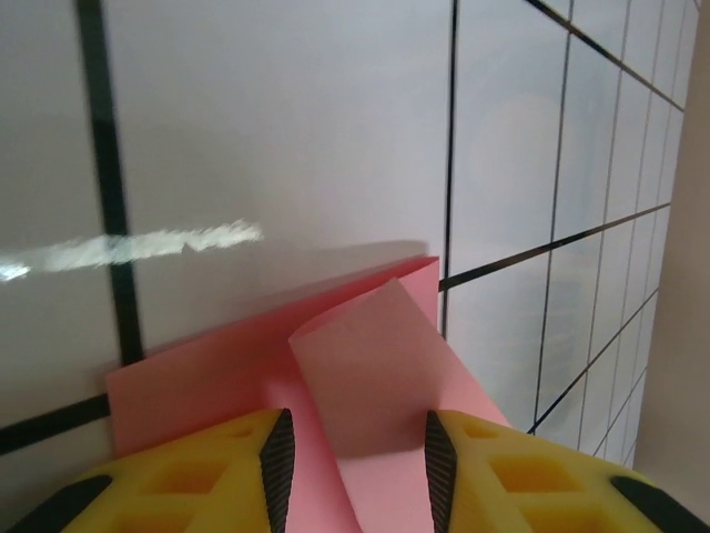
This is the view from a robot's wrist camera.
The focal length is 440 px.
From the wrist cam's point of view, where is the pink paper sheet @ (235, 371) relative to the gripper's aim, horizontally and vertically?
left: 2.5 cm, up: 1.5 cm
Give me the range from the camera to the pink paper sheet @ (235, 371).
8.8 cm
